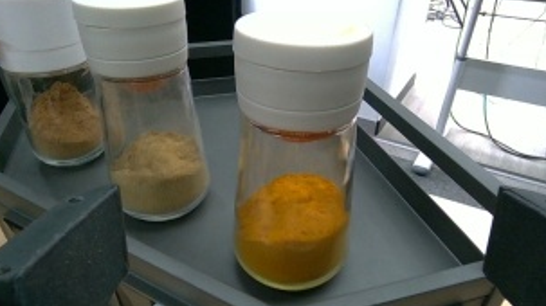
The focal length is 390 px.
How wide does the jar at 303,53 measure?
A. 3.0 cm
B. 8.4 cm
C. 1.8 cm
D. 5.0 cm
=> D
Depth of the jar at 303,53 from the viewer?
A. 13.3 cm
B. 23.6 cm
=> A
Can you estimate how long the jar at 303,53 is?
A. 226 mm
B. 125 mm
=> B
